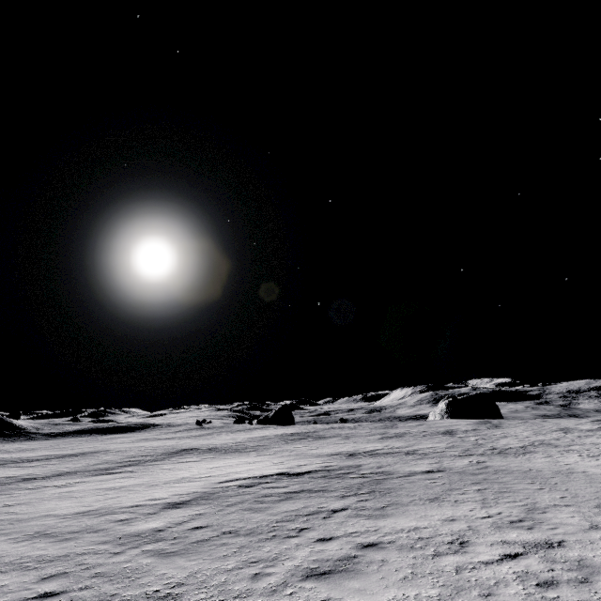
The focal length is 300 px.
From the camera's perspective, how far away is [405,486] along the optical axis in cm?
1309

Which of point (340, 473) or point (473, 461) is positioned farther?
point (473, 461)

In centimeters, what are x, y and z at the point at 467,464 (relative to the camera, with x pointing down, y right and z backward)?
(961, 978, -1762)

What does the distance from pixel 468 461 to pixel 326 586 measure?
16988 mm

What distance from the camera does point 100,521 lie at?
10562 millimetres

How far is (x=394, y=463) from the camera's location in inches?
758

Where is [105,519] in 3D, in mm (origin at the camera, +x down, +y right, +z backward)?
(7838, -6966, -10742)

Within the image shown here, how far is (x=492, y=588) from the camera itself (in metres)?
5.13

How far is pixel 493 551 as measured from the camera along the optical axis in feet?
21.5

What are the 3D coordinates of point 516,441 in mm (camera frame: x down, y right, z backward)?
(12375, 18953, -26312)

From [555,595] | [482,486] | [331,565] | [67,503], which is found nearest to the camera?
[555,595]

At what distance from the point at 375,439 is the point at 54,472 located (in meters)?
31.7

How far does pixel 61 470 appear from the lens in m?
25.8

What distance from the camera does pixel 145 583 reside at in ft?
19.6

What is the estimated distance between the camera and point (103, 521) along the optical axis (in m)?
10.5

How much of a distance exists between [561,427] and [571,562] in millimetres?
38681

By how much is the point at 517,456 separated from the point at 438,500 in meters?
12.6

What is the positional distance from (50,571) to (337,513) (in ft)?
25.0

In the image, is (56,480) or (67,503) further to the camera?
(56,480)

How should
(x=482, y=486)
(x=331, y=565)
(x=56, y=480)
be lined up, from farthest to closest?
(x=56, y=480) > (x=482, y=486) > (x=331, y=565)

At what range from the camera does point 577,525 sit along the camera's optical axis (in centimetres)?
782

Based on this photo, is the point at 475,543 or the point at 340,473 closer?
the point at 475,543

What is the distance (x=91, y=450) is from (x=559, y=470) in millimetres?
50042
